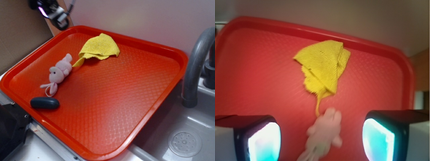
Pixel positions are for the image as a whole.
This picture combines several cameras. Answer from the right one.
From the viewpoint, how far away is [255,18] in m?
0.202

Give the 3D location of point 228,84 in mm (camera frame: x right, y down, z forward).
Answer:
(-160, 5, 189)

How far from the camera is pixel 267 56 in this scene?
203 mm

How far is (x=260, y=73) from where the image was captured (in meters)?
0.197

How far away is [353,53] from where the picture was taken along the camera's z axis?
21.1 cm

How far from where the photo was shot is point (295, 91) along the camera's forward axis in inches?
7.69

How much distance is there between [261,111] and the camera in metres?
0.186

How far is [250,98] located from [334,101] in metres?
0.147

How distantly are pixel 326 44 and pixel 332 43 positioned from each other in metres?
0.011

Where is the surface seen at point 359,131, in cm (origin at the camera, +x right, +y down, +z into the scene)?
(7.3, 8.6, 18.8)

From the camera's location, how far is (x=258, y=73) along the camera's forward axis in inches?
7.73

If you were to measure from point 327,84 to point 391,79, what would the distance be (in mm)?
129

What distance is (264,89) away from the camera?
192 mm

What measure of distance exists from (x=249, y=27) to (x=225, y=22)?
0.212 ft
